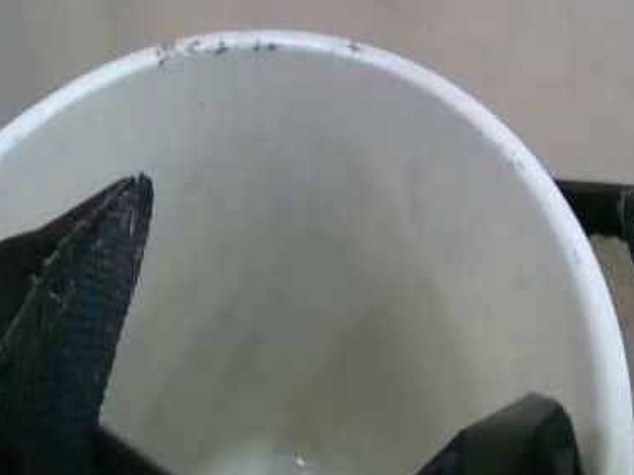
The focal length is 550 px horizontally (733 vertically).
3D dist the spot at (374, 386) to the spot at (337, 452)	49 mm.
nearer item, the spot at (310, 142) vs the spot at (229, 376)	The spot at (310, 142).
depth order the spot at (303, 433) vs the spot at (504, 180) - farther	The spot at (303, 433).
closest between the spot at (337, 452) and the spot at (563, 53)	The spot at (337, 452).
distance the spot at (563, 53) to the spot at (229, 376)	361 mm.
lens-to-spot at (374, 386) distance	337 mm.
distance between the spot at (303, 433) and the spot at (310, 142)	153 mm.
